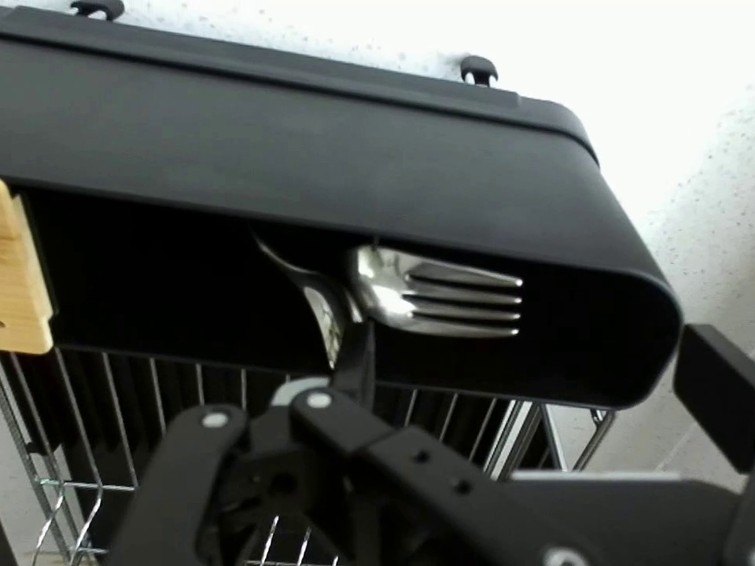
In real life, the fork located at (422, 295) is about 0.051 m long.
